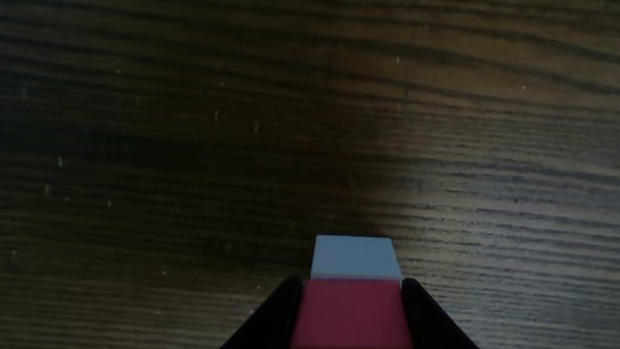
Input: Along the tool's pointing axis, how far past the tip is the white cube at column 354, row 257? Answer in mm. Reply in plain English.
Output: Estimated 14 millimeters.
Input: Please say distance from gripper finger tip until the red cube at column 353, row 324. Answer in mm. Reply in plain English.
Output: The gap is 20 millimeters.
